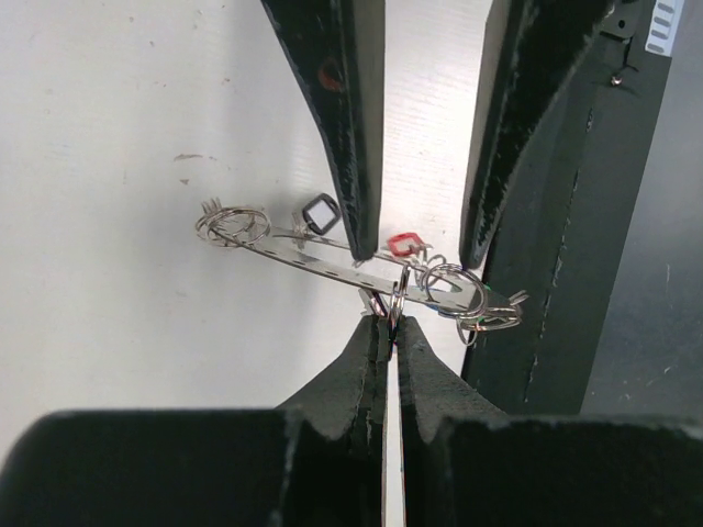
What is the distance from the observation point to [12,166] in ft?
1.025

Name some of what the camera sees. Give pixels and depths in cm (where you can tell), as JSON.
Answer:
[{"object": "black square tag", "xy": [317, 211], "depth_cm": 34.7}, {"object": "small silver split ring", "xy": [398, 299]}]

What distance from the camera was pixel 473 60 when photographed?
34.7cm

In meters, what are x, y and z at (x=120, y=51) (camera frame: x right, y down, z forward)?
(-0.142, -0.131, 0.309)

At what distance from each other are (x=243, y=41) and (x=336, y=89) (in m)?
0.263

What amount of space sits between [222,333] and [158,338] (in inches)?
1.69

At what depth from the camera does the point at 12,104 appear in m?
0.306

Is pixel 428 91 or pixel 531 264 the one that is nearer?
pixel 428 91

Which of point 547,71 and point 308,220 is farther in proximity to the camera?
point 308,220

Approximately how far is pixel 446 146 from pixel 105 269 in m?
0.254

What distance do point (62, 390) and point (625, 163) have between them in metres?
0.471

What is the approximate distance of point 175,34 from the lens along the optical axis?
31.2 centimetres

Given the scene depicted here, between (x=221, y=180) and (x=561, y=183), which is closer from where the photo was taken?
(x=221, y=180)

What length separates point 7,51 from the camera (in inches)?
11.78

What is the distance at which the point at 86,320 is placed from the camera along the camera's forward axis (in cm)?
34.0

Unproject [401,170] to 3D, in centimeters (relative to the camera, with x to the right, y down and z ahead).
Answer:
(3.8, -6.9, 35.6)

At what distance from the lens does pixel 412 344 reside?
0.113 metres

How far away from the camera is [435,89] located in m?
0.347
